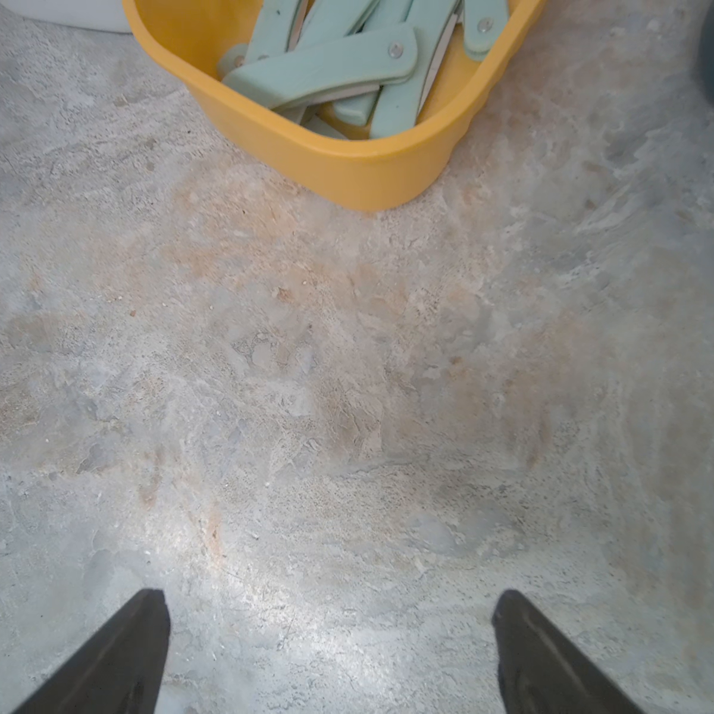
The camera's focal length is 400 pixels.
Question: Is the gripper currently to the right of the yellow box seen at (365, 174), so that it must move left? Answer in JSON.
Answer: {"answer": false}

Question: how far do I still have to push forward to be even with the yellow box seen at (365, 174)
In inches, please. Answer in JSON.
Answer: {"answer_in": 4.6}

